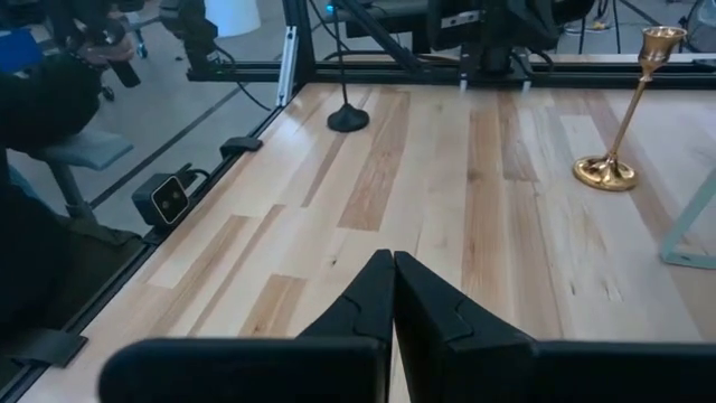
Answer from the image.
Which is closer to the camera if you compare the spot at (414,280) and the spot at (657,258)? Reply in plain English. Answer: Looks like the spot at (414,280).
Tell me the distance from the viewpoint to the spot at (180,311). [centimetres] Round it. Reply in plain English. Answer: 32 cm.
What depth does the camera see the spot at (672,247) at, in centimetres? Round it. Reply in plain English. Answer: The depth is 32 cm.
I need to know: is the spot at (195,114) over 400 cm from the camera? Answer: Nope
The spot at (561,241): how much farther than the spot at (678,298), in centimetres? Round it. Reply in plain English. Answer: The spot at (561,241) is 6 cm farther back.
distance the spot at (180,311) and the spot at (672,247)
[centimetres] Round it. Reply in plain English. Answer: About 44 cm.
